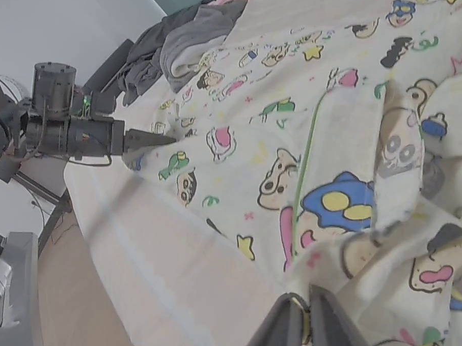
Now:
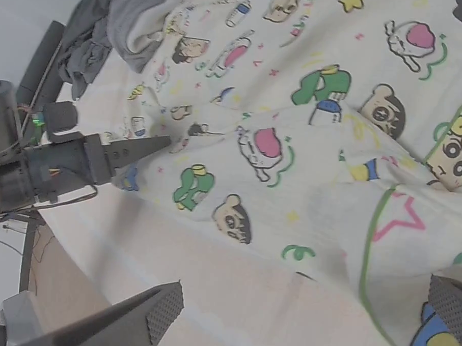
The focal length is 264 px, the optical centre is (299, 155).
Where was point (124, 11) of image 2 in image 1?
[175, 43]
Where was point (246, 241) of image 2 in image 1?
[189, 199]
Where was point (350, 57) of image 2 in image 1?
[299, 92]
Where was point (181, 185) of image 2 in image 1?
[167, 166]
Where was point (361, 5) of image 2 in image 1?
[319, 56]
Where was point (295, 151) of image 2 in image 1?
[237, 142]
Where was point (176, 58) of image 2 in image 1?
[199, 84]
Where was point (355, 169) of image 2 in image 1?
[260, 159]
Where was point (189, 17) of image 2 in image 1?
[216, 56]
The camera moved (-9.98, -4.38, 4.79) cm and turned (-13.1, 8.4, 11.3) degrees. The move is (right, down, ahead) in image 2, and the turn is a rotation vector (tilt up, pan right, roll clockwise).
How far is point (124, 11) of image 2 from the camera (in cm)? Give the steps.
Same point in image 1: (175, 43)
Lens distortion: too large to triangulate
Depth by eye ≈ 37.2 cm
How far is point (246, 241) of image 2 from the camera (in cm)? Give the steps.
Same point in image 1: (189, 199)
Lens distortion: too large to triangulate
Depth by eye ≈ 18.4 cm
